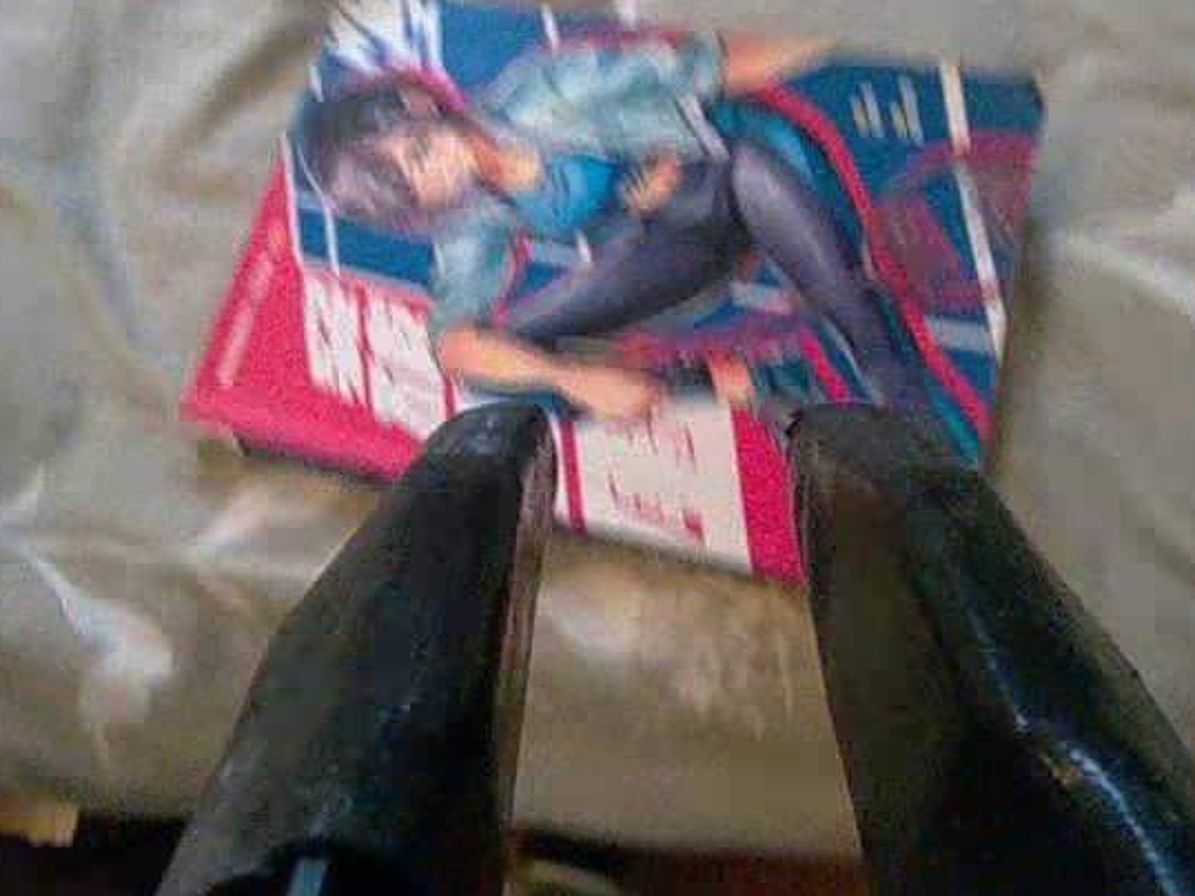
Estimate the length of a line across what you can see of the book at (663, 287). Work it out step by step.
True size ≈ 20.6 cm
Edge pixels: (256, 222), (1002, 342)
Size in pixels = √((1002 - 256)² + (342 - 222)²) = 756 px
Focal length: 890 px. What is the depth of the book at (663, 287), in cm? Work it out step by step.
Depth = focal length · true size / size in pixels = 890 · 20.6 / 756 = 24.3 cm
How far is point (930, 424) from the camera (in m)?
0.223
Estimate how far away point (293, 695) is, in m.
0.058
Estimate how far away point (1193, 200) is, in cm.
25.5
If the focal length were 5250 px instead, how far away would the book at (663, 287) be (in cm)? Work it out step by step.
Depth = focal length · true size / size in pixels = 5250 · 20.6 / 756 = 143.1 cm
